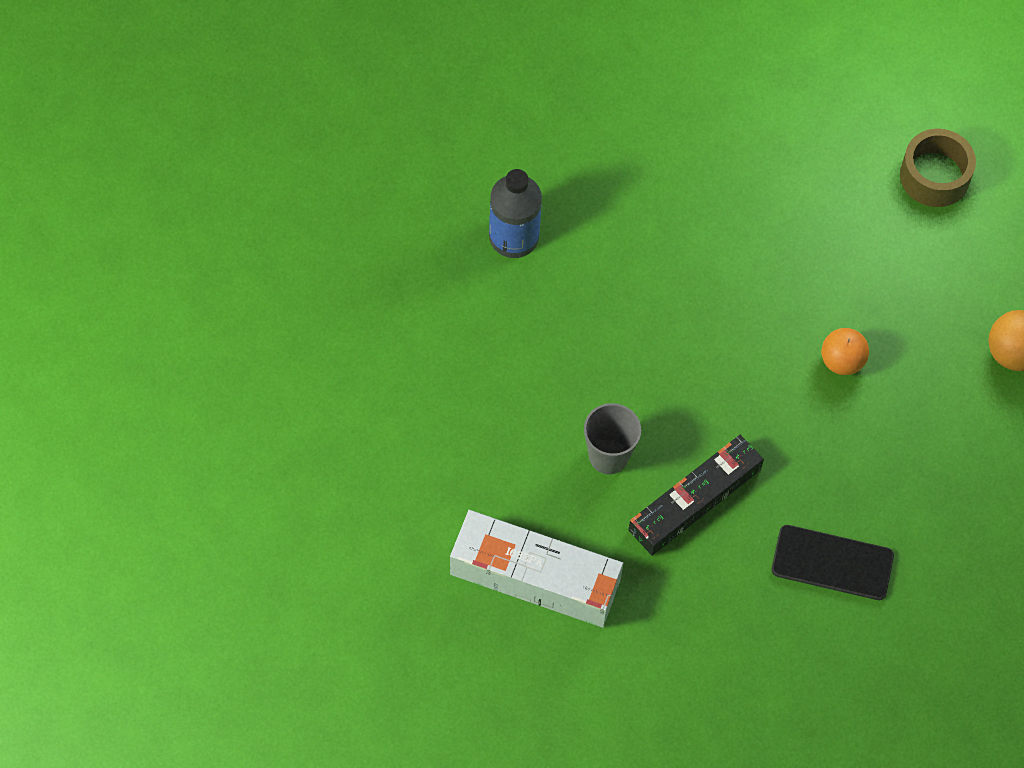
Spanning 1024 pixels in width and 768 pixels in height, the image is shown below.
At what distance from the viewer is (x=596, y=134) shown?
3838 mm

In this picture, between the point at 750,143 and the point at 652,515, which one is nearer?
the point at 652,515

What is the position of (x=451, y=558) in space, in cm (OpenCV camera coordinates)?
(-7.7, 22.3, 349.8)

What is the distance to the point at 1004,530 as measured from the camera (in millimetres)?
3598

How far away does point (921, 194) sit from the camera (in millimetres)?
3784

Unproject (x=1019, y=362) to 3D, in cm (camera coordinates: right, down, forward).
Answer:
(67.6, -2.9, 364.7)

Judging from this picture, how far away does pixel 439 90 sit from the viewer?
3.862 m

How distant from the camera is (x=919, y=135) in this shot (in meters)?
3.795

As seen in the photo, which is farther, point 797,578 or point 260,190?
point 260,190

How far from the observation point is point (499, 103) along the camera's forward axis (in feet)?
12.650

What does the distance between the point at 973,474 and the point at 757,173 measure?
20.78 inches

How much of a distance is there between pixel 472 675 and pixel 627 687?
0.651 ft

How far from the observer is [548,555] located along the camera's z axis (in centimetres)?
349.7

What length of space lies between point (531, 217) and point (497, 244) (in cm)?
9.3

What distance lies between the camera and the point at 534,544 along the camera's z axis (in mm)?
3503

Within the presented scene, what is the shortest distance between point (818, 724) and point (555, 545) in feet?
1.325
